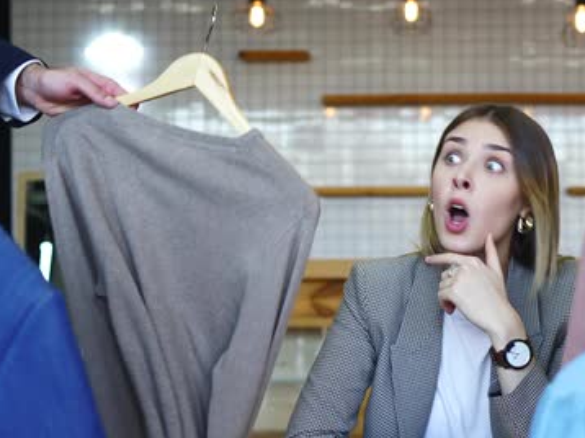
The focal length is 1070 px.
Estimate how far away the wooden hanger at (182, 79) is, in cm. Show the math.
Endpoints: (117, 97), (249, 130)
Physical size: about 21.7 cm
Size in pixels = sqrt((249 - 117)^2 + (130 - 97)^2) = 136 px
Distance from the camera = focal length * physical size / size in pixels = 1070 * 21.7 / 136 = 170.7 cm
